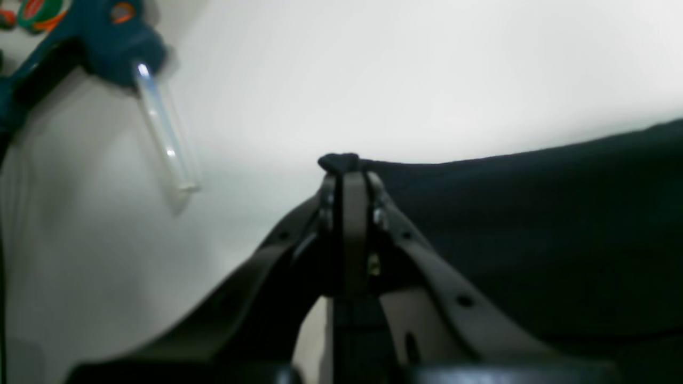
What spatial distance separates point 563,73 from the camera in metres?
0.21

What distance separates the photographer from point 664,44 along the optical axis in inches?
8.05

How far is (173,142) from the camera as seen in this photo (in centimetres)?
21.9

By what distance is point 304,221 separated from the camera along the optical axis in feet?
0.31

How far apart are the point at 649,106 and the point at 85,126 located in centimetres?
42.8

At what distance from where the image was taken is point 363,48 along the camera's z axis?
22.4cm

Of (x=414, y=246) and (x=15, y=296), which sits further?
(x=15, y=296)

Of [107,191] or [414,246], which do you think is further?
[107,191]

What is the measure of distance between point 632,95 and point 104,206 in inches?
15.52

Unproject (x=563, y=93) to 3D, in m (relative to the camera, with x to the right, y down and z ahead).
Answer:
(0.154, -0.072, 0.205)

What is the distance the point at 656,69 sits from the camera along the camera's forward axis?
7.93 inches

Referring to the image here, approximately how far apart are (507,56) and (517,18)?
31mm

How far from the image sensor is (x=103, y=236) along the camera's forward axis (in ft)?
0.71

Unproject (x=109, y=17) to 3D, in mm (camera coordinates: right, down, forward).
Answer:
(-175, -131, 209)

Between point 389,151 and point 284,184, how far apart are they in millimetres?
80

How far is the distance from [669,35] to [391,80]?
8.06 inches

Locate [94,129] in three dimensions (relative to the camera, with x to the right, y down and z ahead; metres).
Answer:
(-0.208, -0.054, 0.236)

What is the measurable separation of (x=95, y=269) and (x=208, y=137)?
0.13 metres

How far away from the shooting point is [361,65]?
0.22 metres

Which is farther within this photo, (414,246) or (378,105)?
(378,105)

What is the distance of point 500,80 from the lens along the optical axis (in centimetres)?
21.2
